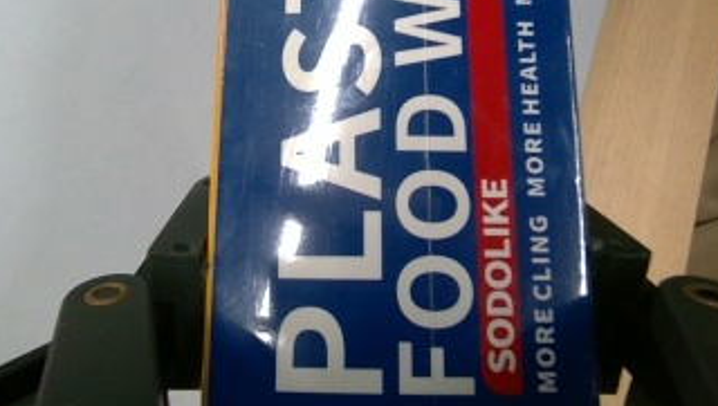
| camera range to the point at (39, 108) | 0.185 m |
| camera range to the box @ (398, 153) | 0.078 m |
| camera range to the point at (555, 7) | 0.084 m |
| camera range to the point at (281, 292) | 0.074 m |
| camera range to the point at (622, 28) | 0.258 m |
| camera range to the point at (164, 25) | 0.199 m |
